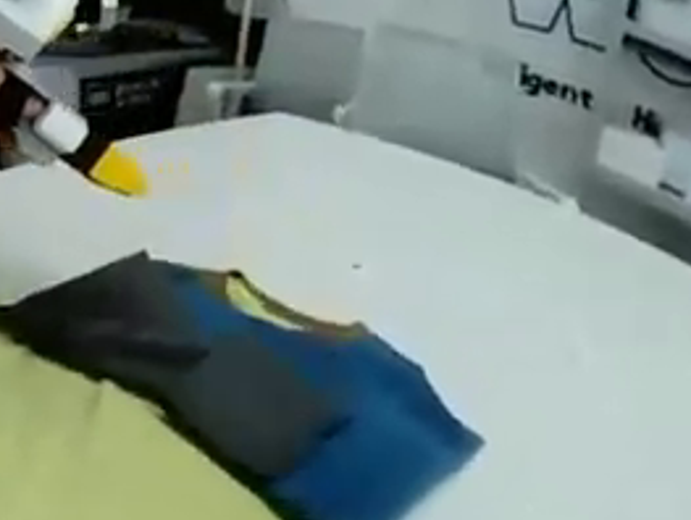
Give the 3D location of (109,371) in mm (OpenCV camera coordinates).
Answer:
(-147, 70, 321)

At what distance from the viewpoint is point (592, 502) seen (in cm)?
32.0

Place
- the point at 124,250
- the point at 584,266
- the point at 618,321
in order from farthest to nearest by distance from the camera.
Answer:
the point at 584,266 > the point at 618,321 > the point at 124,250

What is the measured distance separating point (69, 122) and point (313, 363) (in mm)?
228

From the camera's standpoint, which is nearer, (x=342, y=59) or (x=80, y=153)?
(x=80, y=153)

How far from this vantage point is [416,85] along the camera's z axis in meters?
1.560

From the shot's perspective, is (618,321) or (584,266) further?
(584,266)

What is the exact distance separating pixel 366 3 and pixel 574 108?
106.4 cm

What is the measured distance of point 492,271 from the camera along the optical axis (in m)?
0.620

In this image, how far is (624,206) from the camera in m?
2.283

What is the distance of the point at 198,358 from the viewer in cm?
35.4

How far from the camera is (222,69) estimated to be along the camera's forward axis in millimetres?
2474

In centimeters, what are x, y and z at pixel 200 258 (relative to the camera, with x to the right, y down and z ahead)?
(-13.3, -0.2, 50.1)

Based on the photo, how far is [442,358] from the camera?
43.5 cm

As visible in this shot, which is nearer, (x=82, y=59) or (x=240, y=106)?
(x=82, y=59)

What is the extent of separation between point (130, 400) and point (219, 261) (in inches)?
8.31

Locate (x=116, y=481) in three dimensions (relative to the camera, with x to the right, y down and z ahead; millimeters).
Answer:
(-115, 115, 252)

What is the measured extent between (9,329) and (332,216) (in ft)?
1.333

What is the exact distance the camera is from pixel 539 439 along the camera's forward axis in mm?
368

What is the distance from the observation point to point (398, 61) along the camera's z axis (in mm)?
1551

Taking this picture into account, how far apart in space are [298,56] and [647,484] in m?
2.439

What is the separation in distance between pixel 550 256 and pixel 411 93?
968mm

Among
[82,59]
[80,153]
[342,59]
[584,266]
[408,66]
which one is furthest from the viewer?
[342,59]
